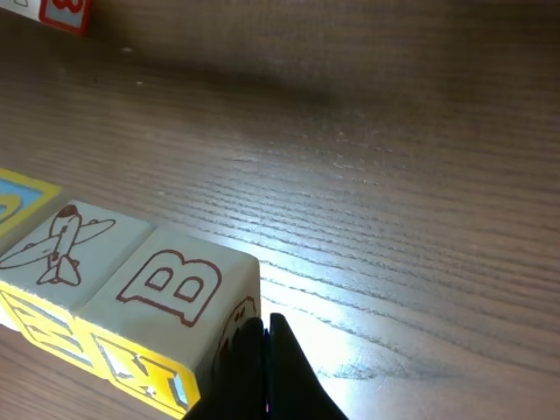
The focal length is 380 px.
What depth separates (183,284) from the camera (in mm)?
88

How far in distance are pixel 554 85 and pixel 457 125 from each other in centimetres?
3.6

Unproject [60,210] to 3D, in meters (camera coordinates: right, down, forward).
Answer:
(-0.064, 0.000, 0.106)

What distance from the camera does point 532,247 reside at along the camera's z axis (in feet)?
0.542

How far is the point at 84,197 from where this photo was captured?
217 mm

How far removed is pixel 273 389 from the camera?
0.062 meters

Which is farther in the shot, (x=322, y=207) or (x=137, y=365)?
(x=322, y=207)

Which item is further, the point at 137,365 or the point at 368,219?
the point at 368,219

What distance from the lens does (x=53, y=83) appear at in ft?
0.676

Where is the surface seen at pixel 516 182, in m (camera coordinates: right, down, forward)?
(0.097, -0.011, 0.161)

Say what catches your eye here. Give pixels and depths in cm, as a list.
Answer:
- red aeroplane (62,250): 9.4 cm

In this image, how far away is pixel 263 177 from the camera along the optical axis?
188 mm

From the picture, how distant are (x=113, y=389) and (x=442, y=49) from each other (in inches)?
10.53

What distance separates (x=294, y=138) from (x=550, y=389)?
0.527 ft

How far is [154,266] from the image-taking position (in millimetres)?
92

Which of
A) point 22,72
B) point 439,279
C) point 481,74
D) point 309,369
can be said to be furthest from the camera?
point 22,72

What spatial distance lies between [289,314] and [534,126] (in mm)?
137

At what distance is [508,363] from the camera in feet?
0.583
